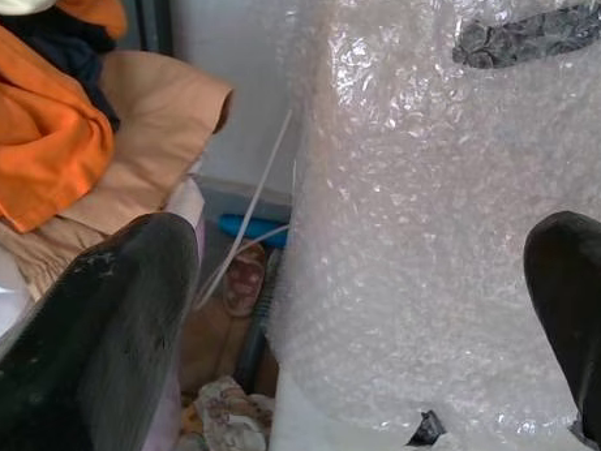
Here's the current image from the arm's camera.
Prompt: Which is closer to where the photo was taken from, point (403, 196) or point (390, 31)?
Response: Point (390, 31).

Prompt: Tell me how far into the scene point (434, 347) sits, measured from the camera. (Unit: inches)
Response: About 11.5 inches.

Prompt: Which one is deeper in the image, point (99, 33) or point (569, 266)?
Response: Point (99, 33).

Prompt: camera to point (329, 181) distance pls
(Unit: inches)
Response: About 10.5 inches.

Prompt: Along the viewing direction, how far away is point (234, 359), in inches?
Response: About 34.5 inches.

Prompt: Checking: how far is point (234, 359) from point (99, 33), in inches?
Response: About 24.9 inches.

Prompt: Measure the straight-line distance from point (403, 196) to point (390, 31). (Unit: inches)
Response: About 3.0 inches.

